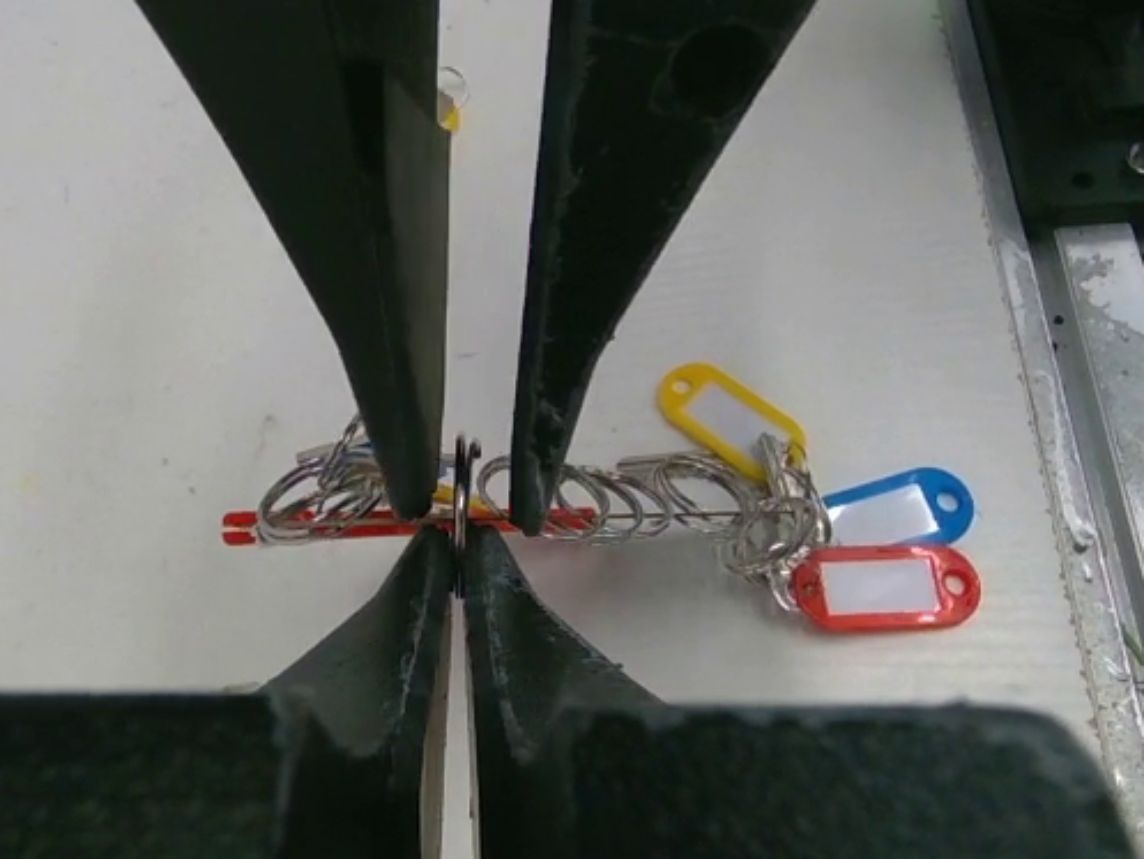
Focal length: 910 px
- If I flick the blue-tagged key at column 926, row 505 sideways toward whichever left-or-right border of the image is farthest, does it go left or right?
= left
- If a laser pointer held at the blue-tagged key at column 926, row 505 put its dot on the yellow tag at column 700, row 397, in which direction across the image was it shining, left or right?
= left
